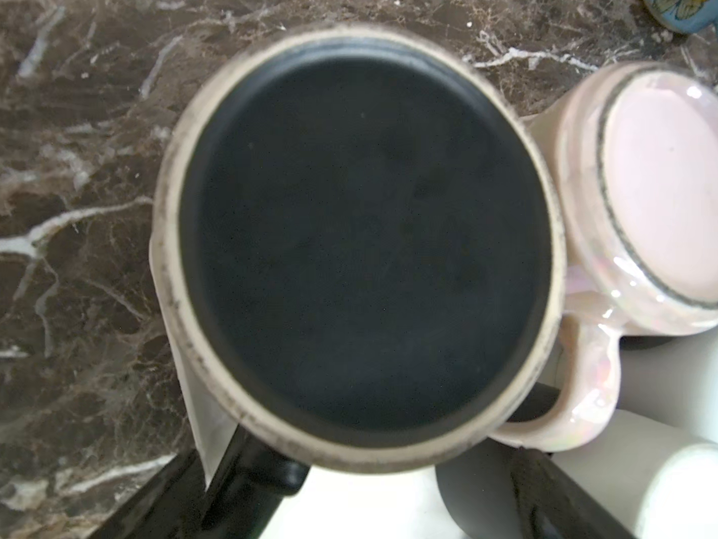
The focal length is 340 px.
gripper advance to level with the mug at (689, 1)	0.271 metres
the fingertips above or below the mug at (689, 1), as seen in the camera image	below
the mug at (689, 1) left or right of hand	right
